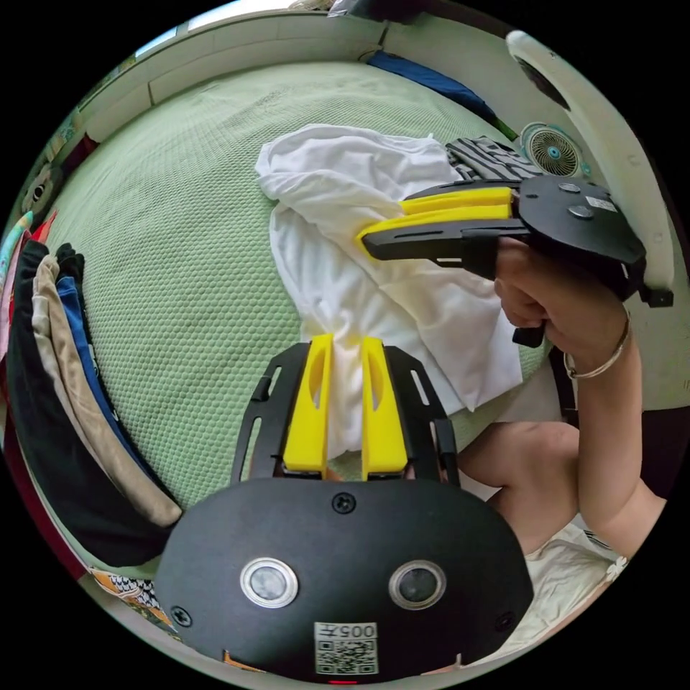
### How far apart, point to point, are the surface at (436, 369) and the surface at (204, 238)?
0.299 m

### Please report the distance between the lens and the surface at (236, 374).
0.173 m

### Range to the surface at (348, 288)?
0.188 m

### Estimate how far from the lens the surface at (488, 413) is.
0.227 m

